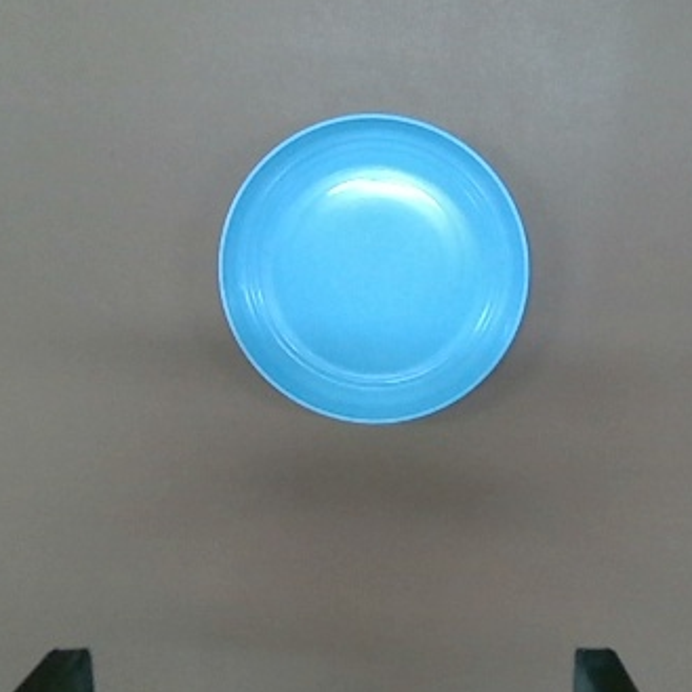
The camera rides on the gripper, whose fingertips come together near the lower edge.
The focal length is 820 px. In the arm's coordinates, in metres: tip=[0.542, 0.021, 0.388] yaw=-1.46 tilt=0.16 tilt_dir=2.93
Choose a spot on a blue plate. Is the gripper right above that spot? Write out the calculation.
Blue plate: pixel (373, 238)
Spot straight below the gripper: (401, 310)
Gap right in the picture: about -0.018 m
Gap up in the picture: about 0.047 m
Picture right, in the arm's axes = (cos(yaw), sin(yaw)) = (cos(-1.46), sin(-1.46)) = (0.111, -0.994)
Picture up, in the arm's axes = (-sin(yaw), cos(yaw)) = (0.994, 0.111)
Move = gap right * picture right + gap up * picture up = -0.018 * (0.111, -0.994) + 0.047 * (0.994, 0.111) = (0.045, 0.023) m
New position = tip + move = (0.542, 0.021) + (0.045, 0.023) = (0.587, 0.044) m
Distance to move = sqrt(0.045^2 + 0.023^2) = 0.051 m
Lined up (within 0.02 m)? 0.051 >= 0.02, so no
